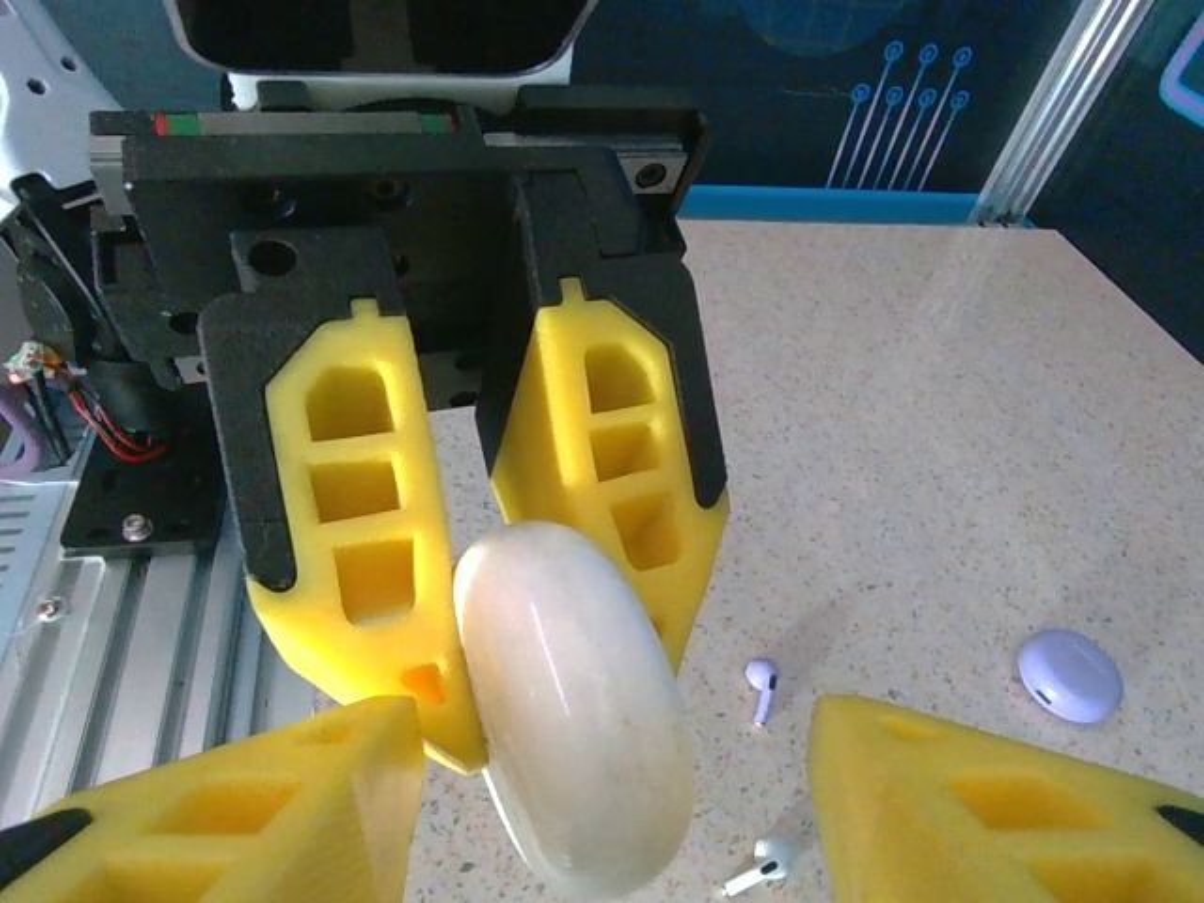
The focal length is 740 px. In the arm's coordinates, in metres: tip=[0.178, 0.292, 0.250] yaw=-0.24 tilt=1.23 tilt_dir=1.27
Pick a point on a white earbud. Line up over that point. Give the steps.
White earbud: pixel (762, 672)
Going straight down, the gripper lands at: (615, 732)
Offset right in the image ≈ 0.109 m
Offset up in the image ≈ 0.134 m
Image right, in the arm's axes = (cos(yaw), sin(yaw)) = (cos(-0.24), sin(-0.24)) = (0.971, -0.238)
Image up, in the arm's axes = (-sin(yaw), cos(yaw)) = (0.238, 0.971)
Move = offset right × image right + offset up × image up = 0.109 × (0.971, -0.238) + 0.134 × (0.238, 0.971) = (0.138, 0.104) m
Target = tip + move = (0.178, 0.292) + (0.138, 0.104) = (0.316, 0.396) m
Distance to move = √(0.138² + 0.104²) = 0.173 m
Lined up already (within 0.02 m)? 0.173 ≥ 0.02, so no
